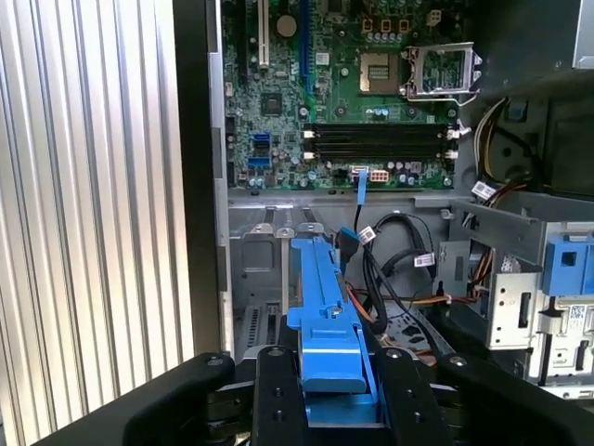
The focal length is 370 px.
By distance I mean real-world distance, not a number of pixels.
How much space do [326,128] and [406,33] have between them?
12.4 cm

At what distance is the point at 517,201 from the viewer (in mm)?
360

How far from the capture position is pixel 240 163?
0.383 m

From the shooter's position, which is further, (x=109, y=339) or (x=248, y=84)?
(x=109, y=339)

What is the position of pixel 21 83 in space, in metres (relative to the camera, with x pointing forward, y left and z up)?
(0.372, 0.283, 0.148)

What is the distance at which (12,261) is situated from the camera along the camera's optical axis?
1.327 feet

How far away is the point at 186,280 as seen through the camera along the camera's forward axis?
16.42 inches

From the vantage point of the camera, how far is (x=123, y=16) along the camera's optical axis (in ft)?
1.204

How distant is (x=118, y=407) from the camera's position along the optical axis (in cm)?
8.7

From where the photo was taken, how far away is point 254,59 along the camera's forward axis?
354 millimetres

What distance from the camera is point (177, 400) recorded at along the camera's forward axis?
0.094 m

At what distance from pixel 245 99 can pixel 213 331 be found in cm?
23.4

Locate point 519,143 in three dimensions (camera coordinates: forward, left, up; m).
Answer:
(0.402, -0.245, 0.093)

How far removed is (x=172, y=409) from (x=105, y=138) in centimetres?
36.8

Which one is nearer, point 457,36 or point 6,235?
point 457,36

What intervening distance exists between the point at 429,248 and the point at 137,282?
336mm

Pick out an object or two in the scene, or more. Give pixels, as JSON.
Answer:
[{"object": "loose black cables", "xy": [390, 269]}]

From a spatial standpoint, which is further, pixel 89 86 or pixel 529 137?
pixel 529 137
